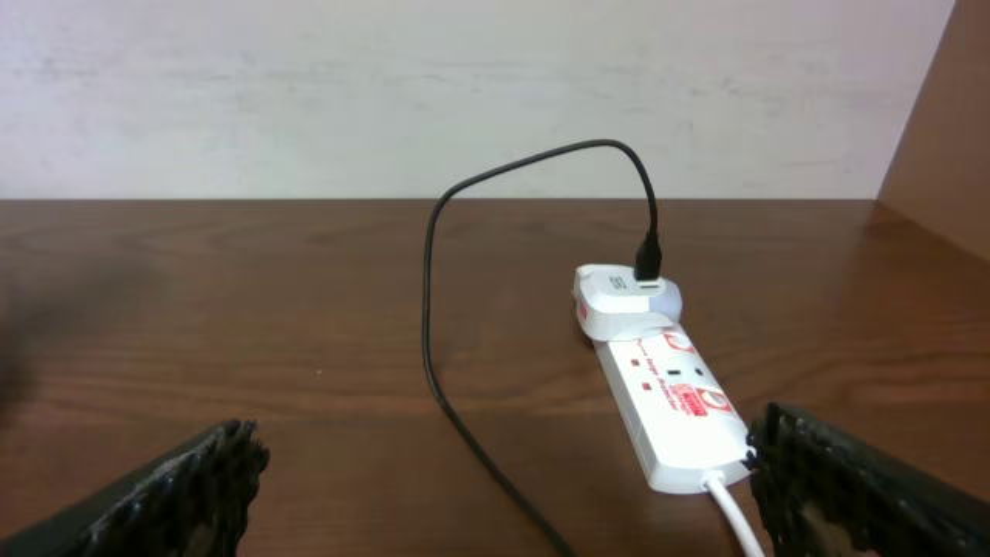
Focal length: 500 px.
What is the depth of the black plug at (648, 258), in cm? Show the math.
True size ≈ 3.3 cm
Endpoints: (648, 234), (648, 280)
Apparent size = 280 - 234 = 46 px
Distance = focal length × true size / apparent size = 500 × 3.3 / 46 = 35.9 cm
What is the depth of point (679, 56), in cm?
54.9
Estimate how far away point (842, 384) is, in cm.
35.1
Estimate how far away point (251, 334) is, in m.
0.380
